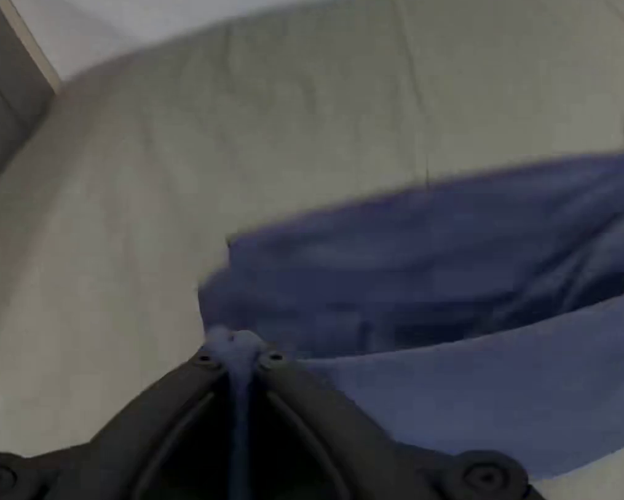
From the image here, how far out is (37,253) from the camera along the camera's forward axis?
0.392 m

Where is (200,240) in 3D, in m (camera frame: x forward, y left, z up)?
(0.366, 0.120, 0.009)

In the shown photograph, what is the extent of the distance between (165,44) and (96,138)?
25.0 cm

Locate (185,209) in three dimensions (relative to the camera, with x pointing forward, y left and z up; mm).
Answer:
(393, 149, 47)

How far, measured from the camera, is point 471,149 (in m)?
0.379

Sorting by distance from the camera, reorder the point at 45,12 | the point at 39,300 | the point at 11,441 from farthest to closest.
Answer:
the point at 45,12
the point at 39,300
the point at 11,441

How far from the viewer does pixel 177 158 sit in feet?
1.461

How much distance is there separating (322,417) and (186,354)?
0.841 feet

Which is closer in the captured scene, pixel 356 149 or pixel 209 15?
pixel 356 149

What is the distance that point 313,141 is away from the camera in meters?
0.421

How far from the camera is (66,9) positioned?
45.3cm

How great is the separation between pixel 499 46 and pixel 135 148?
2.084ft

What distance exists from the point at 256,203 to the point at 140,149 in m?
0.241

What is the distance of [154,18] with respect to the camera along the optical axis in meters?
0.523

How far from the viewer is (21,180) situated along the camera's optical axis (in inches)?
18.75

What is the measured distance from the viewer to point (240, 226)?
1.209ft

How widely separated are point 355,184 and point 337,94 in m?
0.174

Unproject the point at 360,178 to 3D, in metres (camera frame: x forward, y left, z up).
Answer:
(0.379, -0.055, 0.076)

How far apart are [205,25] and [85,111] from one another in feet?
1.056

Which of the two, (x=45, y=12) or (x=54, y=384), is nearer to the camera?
(x=54, y=384)

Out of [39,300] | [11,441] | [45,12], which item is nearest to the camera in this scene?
[11,441]

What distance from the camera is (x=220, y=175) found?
41.5 cm
